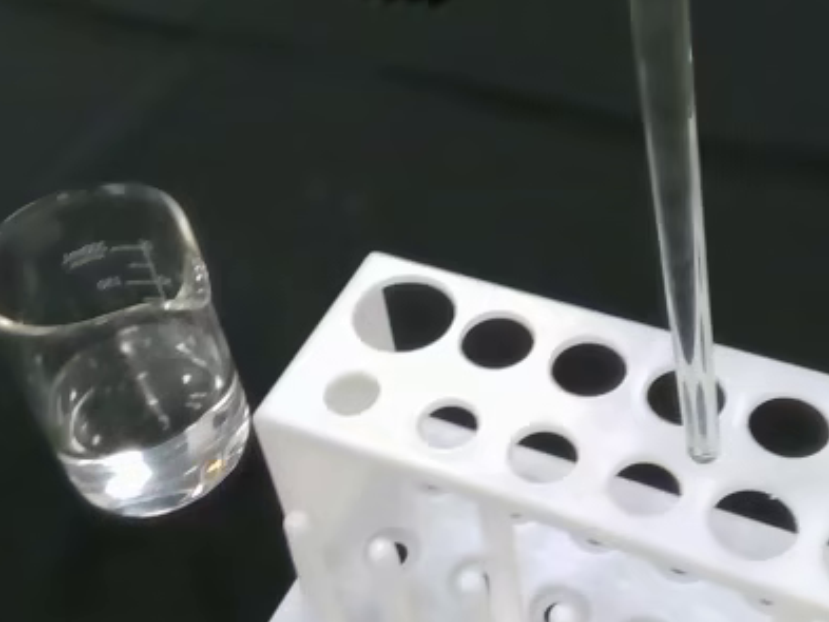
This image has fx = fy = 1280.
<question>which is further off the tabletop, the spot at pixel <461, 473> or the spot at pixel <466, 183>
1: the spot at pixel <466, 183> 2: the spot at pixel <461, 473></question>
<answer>2: the spot at pixel <461, 473></answer>
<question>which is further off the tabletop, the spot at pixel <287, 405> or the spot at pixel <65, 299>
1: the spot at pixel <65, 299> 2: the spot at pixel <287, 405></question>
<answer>2: the spot at pixel <287, 405></answer>
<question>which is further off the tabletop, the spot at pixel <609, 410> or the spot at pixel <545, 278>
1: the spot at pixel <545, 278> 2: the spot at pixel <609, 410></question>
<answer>2: the spot at pixel <609, 410></answer>
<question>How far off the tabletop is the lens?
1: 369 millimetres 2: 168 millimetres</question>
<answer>1: 369 millimetres</answer>
